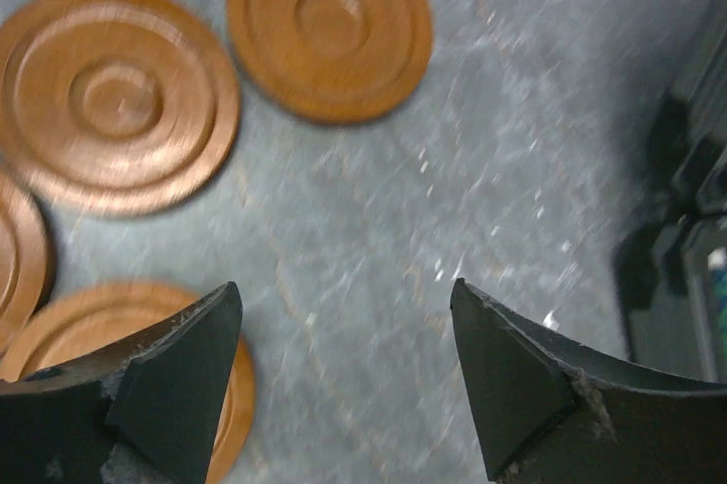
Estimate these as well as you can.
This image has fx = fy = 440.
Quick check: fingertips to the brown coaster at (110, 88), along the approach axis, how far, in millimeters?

About 103mm

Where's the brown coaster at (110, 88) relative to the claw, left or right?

Left

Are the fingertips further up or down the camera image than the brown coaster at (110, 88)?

Down

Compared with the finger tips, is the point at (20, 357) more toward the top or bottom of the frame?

Bottom

